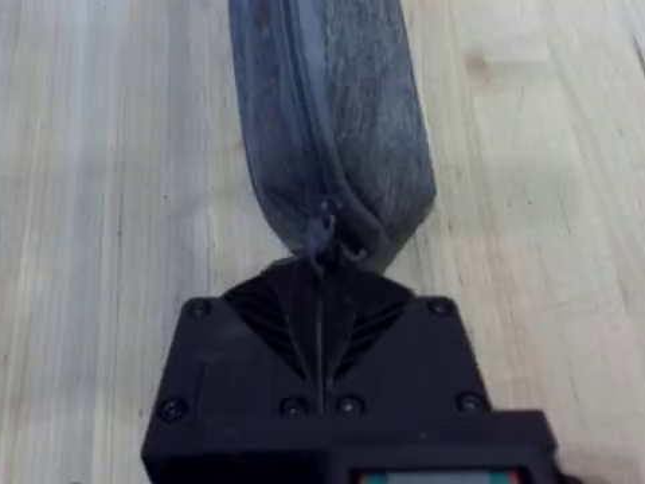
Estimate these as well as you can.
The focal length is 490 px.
how far away is pixel (70, 278) from the camera in this shot Answer: 23.2cm
Camera distance of pixel (102, 28)? Answer: 27.7cm
Depth reading at pixel (485, 227)? Answer: 23.2cm
I'd like to know which is nearer the camera: pixel (42, 41) or pixel (573, 180). Answer: pixel (573, 180)
